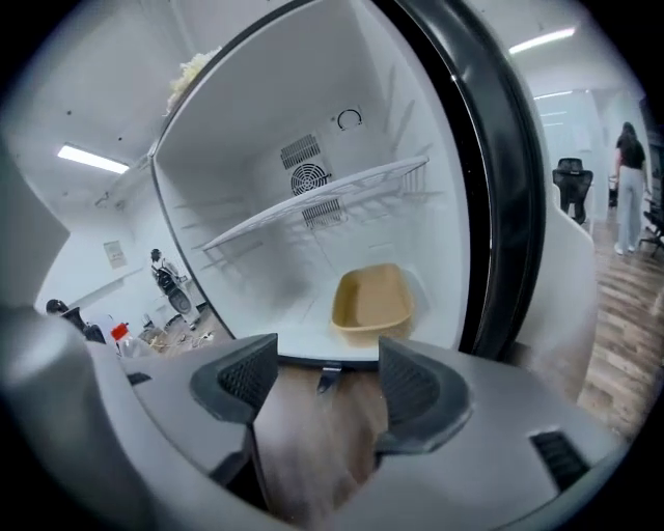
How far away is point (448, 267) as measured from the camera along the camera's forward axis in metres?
0.14

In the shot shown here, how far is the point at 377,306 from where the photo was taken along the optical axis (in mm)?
283

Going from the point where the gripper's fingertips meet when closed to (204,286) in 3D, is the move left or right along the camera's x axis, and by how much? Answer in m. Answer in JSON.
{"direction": "left", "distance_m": 0.224}

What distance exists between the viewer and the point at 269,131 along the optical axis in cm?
25.2

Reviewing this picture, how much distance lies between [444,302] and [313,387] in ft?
0.79

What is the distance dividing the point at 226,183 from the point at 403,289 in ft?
1.43

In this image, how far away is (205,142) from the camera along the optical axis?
19.8cm

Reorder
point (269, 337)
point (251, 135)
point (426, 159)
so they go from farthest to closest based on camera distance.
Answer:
point (251, 135)
point (426, 159)
point (269, 337)

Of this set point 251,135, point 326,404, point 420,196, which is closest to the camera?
point 420,196

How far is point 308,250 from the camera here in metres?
0.39

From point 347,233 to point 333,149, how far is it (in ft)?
0.59

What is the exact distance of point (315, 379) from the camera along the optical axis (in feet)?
0.78

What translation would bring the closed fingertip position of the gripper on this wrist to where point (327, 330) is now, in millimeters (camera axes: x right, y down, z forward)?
(2, 70, 160)

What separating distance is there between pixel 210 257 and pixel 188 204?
0.11 meters

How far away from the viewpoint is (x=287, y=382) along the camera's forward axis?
0.24 meters

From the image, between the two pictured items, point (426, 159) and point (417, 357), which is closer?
point (417, 357)

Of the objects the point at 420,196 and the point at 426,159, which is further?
the point at 420,196

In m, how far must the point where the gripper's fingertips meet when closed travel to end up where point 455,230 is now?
0.14

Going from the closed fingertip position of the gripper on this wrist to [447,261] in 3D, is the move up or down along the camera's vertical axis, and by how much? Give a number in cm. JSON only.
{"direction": "up", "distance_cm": 5.3}

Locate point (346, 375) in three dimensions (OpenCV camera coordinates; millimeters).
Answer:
(26, 191, 227)

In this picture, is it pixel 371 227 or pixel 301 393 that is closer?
pixel 301 393

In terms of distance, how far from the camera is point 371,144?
0.834 feet

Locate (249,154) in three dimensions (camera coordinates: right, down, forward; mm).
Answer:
(-190, -254, 303)

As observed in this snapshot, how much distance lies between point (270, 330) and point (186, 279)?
3969mm

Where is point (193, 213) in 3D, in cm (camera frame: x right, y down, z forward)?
(-25.8, -9.2, 23.5)

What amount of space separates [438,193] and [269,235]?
0.39m

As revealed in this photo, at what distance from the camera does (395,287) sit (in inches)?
11.75
